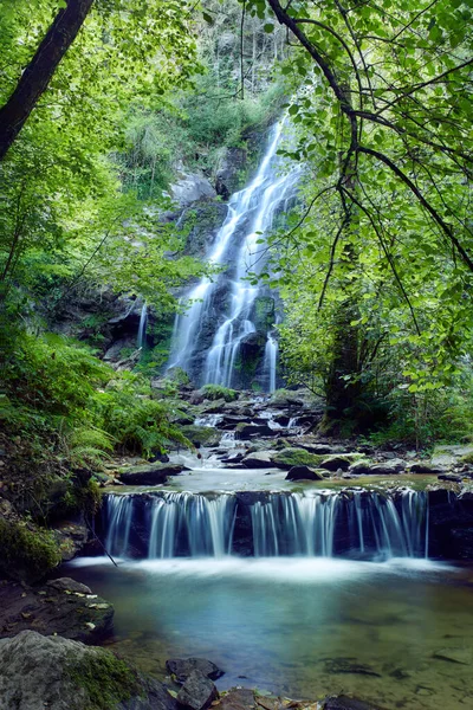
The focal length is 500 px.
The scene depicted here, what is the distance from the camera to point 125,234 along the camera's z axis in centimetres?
1114

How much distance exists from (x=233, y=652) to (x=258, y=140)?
35409 mm

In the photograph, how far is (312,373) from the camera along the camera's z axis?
535 inches

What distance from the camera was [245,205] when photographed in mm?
29938

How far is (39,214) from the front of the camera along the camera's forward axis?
7.71 metres

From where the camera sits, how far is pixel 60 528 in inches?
239

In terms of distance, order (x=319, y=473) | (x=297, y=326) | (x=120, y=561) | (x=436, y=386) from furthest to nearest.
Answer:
(x=297, y=326), (x=319, y=473), (x=120, y=561), (x=436, y=386)

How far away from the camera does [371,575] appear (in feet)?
21.1

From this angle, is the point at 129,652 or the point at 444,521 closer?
the point at 129,652

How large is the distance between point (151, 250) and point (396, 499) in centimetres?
745

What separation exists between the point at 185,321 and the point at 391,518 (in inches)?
757

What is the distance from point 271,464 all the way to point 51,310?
1318cm

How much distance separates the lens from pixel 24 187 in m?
7.13

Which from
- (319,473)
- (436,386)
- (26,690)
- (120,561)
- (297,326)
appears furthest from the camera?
(297,326)

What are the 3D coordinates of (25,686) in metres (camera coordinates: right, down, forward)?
(-0.98, 1.54, 2.31)

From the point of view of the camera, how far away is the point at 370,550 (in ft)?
23.9

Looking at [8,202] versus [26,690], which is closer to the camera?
[26,690]

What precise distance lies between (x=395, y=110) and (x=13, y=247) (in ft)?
19.5

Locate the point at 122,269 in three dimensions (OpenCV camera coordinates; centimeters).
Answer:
(-262, -197, 1143)

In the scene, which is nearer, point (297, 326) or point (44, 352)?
point (44, 352)

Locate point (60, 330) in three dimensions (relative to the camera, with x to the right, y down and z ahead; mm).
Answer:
(-8222, -1135, 23312)

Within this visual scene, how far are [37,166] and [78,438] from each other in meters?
3.98

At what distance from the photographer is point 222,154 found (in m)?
34.5
